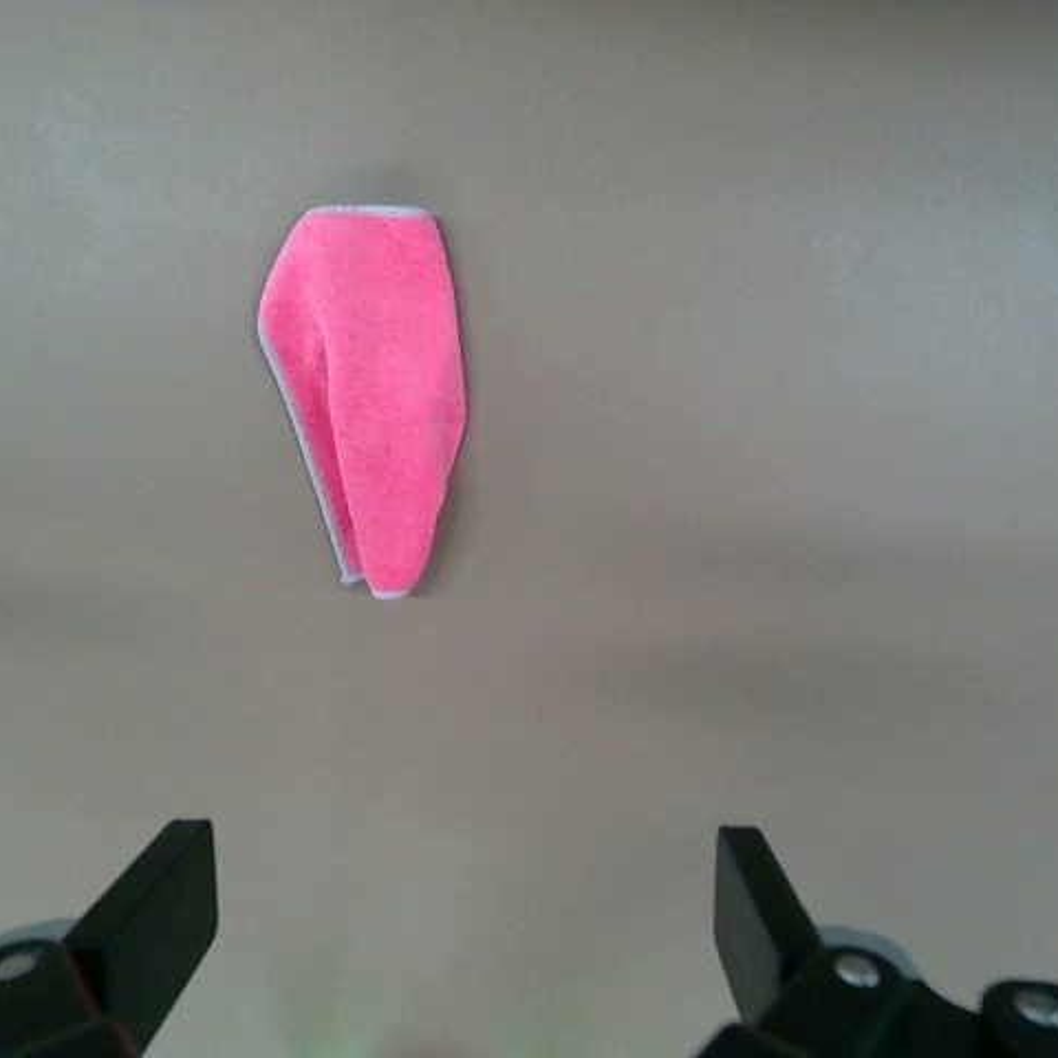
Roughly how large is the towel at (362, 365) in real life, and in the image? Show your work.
Physical span ≈ 24.6 cm
Endpoints: (345, 205), (387, 597)
Span in the image = √((387 - 345)² + (597 - 205)²) = 394 px
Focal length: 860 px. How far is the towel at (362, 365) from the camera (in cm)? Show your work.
Depth = focal length × physical span / span in the image = 860 × 24.6 / 394 = 53.7 cm
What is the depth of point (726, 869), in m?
0.14
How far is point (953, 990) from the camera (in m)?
0.69
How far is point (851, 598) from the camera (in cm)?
60.3
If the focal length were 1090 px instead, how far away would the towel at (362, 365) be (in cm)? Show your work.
Depth = focal length × physical span / span in the image = 1090 × 24.6 / 394 = 68.1 cm
